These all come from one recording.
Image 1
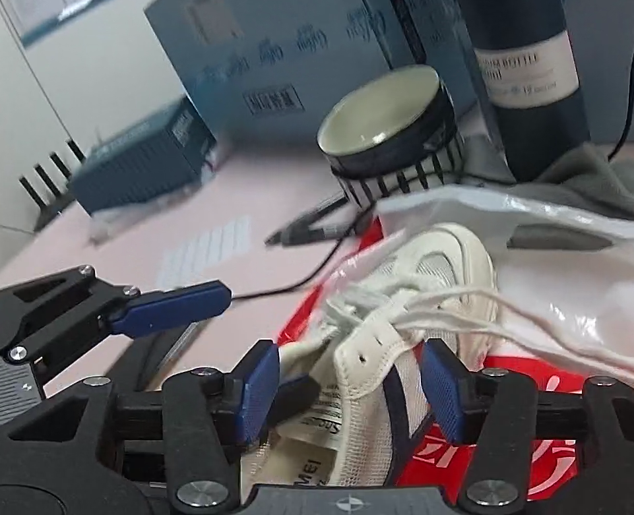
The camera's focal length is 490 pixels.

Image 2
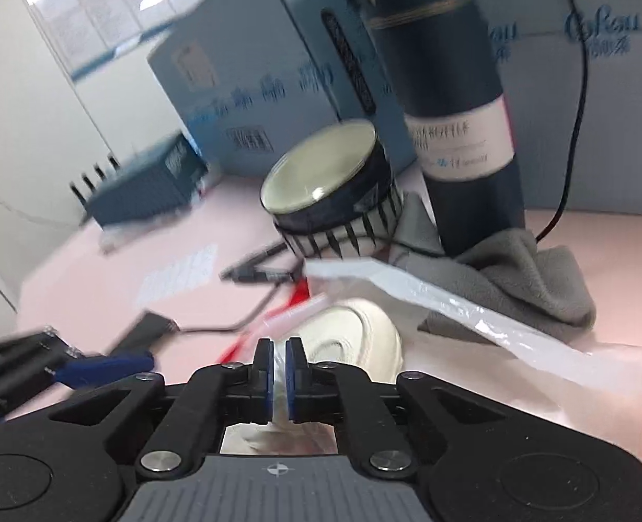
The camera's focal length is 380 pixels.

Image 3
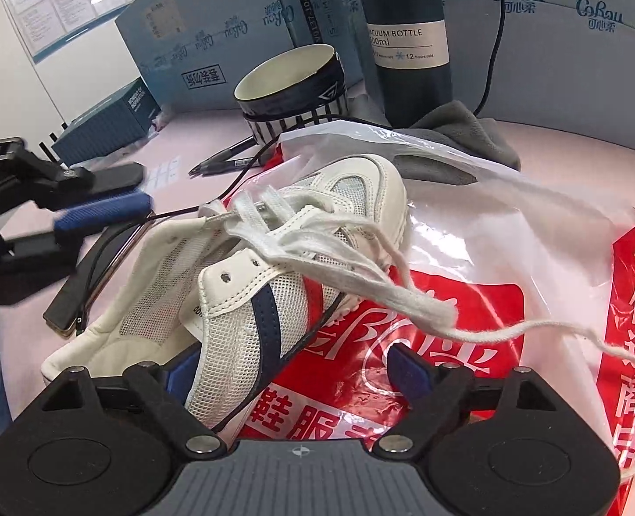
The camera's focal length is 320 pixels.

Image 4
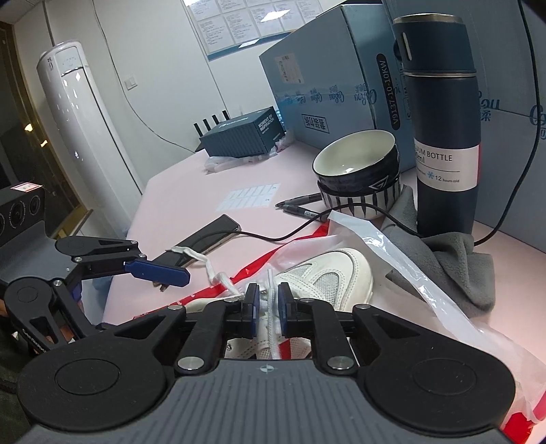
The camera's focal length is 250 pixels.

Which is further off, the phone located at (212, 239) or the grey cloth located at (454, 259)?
The phone
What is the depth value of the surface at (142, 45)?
57.1 inches
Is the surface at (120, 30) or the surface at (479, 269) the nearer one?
The surface at (479, 269)
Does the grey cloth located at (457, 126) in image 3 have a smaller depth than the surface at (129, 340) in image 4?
No
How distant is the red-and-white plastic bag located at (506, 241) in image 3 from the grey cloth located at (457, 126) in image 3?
3.7 inches
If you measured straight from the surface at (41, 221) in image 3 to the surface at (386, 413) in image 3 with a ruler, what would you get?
27.1 inches
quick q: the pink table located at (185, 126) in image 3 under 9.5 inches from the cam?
No
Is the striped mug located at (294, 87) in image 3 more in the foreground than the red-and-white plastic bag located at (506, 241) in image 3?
No
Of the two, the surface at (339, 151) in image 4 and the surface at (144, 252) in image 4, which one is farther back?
The surface at (144, 252) in image 4
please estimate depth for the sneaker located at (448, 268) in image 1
9.9 inches
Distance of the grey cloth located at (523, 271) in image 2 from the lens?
7.1 inches
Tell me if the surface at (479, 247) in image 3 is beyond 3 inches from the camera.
Yes
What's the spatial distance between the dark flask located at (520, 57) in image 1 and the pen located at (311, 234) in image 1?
9.2 inches
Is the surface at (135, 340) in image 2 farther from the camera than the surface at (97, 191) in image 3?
Yes
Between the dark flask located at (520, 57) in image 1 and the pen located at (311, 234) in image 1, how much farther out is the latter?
6.5 inches
